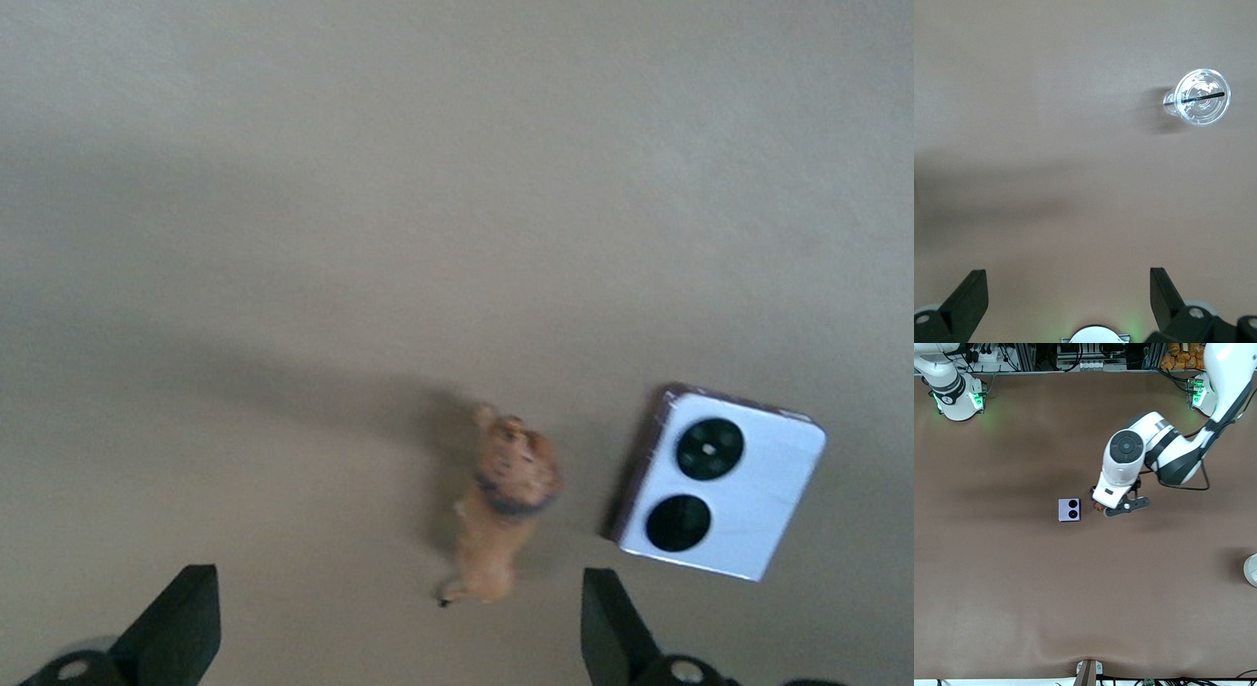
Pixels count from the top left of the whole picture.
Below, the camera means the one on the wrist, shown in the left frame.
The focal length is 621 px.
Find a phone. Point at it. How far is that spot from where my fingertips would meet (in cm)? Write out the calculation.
Where the fingertips would meet: pixel (401, 607), depth ≈ 16.4 cm
Phone: pixel (720, 484), depth ≈ 28.4 cm
Ahead = object depth − fingertip depth = 28.4 − 16.4 = 12.0 cm
Right of the fingertips ≈ 13.9 cm
Down from the fingertips ≈ -1.1 cm
Total distance = √(ahead² + right² + down²) = √(12.0² + 13.9² + (-1.1)²) = 18.4 cm
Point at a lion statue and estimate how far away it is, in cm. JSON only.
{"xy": [499, 501], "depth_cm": 22.9}
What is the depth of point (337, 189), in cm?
26.5
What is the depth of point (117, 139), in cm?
26.1
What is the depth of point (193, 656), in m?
0.135
